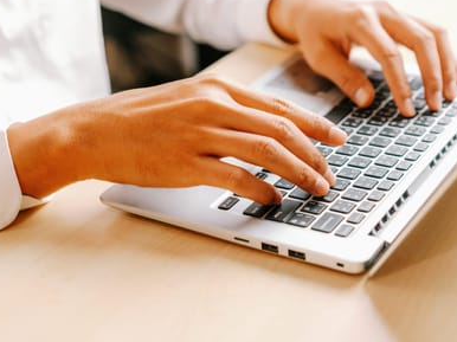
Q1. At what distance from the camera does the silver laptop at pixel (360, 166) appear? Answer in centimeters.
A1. 81.1 centimeters, roughly.

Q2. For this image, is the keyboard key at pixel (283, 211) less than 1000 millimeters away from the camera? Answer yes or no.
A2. yes

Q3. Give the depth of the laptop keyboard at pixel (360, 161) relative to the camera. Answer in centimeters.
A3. Somewhere near 81.7 centimeters.

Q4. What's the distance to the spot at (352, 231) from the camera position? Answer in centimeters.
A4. I'd estimate 74.6 centimeters.

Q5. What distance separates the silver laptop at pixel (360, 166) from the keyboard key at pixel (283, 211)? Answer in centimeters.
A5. Around 6.8 centimeters, point to point.

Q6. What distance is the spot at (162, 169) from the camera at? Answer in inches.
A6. It's 31.3 inches away.

